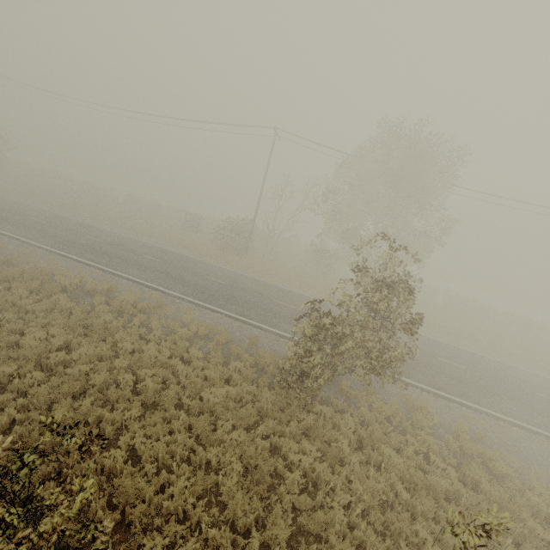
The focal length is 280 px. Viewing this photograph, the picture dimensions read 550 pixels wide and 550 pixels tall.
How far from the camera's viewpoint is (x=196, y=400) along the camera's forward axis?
343 inches

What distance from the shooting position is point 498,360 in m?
18.1

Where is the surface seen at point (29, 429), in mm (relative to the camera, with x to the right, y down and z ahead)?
(-5817, 3657, 6520)

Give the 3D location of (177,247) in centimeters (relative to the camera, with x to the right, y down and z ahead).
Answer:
(-884, -253, 2492)

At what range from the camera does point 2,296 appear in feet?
34.1

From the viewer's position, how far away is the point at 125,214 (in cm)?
3128

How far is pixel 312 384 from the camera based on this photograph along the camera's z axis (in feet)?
30.8

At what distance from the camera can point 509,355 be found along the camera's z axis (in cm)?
2005

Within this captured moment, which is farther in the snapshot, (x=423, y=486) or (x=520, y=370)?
(x=520, y=370)

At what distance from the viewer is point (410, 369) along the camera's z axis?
45.0 ft

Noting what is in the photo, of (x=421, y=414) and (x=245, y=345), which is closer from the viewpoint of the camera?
(x=421, y=414)

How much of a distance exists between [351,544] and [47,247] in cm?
2044

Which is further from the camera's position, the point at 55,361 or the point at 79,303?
the point at 79,303

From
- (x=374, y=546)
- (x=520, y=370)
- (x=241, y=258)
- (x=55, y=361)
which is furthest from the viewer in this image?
(x=241, y=258)

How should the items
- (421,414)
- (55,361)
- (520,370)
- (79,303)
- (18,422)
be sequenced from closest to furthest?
1. (18,422)
2. (55,361)
3. (421,414)
4. (79,303)
5. (520,370)

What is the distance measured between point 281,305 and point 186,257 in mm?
9439

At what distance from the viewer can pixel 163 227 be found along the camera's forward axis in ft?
102

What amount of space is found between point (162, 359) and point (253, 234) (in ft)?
68.7

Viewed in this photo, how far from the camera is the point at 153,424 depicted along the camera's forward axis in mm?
7395

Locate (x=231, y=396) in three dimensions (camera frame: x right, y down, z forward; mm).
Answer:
(-1429, 4004, 9055)
